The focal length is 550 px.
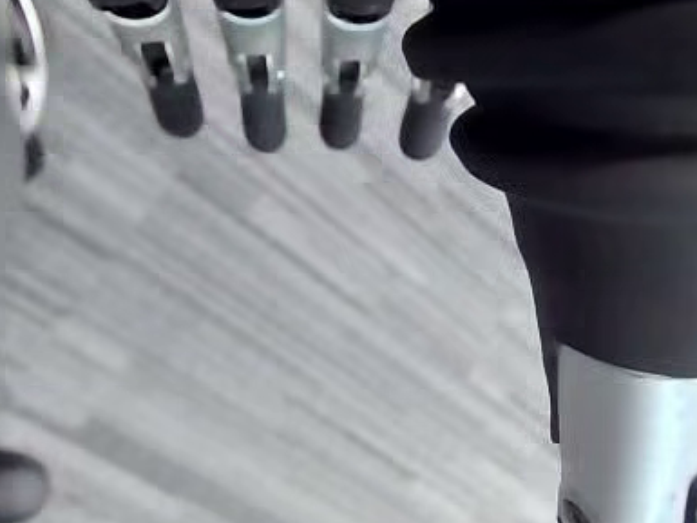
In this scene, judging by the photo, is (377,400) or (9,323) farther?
(377,400)

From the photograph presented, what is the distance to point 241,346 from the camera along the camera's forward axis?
641 mm

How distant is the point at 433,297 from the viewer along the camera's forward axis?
2.431ft

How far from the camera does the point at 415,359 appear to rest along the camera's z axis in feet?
2.409

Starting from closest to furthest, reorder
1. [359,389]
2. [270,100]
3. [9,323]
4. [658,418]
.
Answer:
[658,418]
[270,100]
[9,323]
[359,389]

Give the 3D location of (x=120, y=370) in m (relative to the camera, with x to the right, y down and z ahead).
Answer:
(-0.255, 0.121, 0.588)

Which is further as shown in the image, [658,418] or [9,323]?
[9,323]

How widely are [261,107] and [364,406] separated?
58.0 centimetres

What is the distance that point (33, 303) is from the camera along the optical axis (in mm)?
549

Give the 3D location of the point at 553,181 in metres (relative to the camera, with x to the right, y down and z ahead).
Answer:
(0.022, -0.009, 0.060)

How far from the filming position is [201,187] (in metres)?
0.617

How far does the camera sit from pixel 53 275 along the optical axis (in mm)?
556

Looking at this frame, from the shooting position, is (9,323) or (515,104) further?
(9,323)

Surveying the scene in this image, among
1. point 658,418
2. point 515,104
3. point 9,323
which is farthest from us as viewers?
point 9,323

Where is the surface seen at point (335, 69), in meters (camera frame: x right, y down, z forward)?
(-0.003, -0.045, 0.128)

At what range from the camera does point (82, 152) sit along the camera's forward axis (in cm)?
56.4

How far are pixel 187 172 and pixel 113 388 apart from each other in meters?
0.256

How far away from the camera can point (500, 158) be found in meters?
0.064

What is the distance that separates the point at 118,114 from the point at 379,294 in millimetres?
381

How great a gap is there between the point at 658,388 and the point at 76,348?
0.599m

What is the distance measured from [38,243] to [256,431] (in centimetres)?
32.8

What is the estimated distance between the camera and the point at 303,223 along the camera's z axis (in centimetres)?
66.7

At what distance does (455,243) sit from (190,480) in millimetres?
452
